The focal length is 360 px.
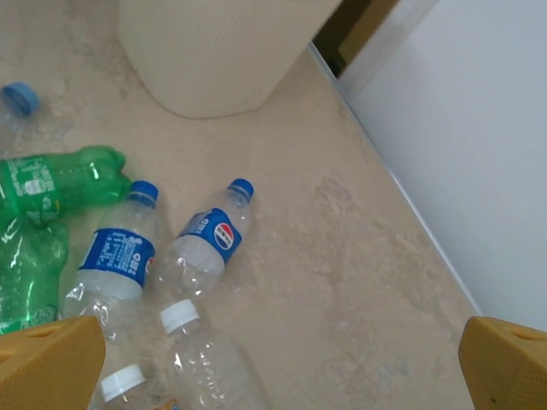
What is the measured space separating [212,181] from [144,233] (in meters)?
0.147

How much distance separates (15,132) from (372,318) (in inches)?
18.40

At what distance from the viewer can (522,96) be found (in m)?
0.543

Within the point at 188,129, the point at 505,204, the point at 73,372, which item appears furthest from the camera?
the point at 505,204

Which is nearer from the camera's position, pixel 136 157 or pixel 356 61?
pixel 136 157

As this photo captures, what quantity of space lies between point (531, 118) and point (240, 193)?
464 millimetres

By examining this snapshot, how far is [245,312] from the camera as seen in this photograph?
1.282 feet

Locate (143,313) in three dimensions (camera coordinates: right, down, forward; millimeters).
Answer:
(-125, 104, 344)

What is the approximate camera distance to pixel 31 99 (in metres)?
0.371

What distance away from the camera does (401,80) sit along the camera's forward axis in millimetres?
703

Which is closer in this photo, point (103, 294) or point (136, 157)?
point (103, 294)

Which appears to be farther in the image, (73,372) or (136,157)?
(136,157)

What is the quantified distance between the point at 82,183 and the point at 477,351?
1.085ft

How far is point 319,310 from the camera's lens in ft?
1.428

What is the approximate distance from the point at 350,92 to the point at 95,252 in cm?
66.9

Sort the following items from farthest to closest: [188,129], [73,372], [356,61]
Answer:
[356,61] → [188,129] → [73,372]

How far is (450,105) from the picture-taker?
0.633 meters

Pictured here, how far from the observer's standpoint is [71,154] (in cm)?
33.3

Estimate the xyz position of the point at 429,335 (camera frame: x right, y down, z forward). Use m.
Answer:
(0.218, 0.183, 0.496)

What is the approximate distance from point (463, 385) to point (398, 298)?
0.140m

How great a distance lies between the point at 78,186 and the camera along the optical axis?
12.68 inches

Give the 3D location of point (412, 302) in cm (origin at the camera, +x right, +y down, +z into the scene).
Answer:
(20.1, 14.1, 51.4)

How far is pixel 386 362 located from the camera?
0.442m
